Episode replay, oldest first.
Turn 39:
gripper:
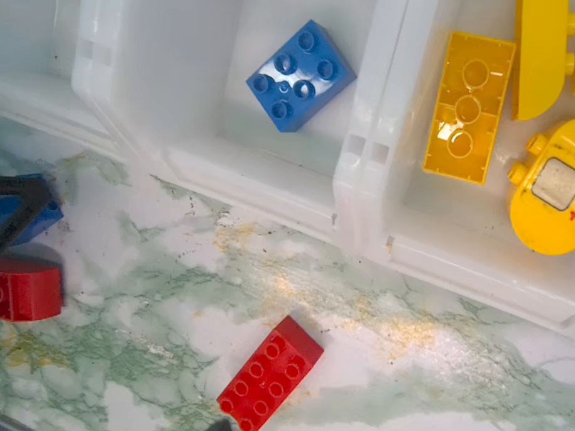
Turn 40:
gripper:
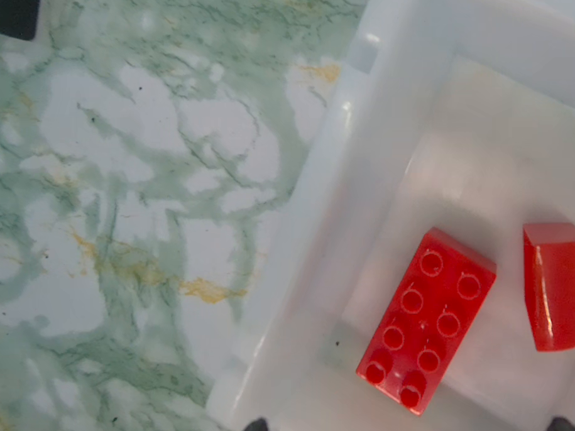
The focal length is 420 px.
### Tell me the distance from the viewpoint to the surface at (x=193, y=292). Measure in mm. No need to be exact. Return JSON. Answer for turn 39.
{"estimate_mm": 305}

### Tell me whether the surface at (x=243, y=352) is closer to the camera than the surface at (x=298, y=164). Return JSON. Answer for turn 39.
{"estimate": false}

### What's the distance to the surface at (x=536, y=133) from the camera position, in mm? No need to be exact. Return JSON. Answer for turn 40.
{"estimate_mm": 150}

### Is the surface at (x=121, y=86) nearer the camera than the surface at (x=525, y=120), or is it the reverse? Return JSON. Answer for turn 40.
{"estimate": "surface at (x=525, y=120)"}

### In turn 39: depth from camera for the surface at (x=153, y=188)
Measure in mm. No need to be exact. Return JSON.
{"estimate_mm": 304}

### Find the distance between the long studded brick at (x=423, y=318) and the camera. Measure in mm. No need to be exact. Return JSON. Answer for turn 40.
{"estimate_mm": 160}

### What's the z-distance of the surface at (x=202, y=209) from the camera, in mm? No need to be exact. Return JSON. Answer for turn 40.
{"estimate_mm": 231}

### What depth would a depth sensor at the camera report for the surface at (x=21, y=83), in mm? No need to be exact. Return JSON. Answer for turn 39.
{"estimate_mm": 284}

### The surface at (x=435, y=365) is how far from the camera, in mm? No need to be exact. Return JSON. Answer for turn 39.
{"estimate_mm": 241}

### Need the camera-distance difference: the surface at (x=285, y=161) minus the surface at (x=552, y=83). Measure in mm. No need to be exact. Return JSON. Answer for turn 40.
{"estimate_mm": 78}

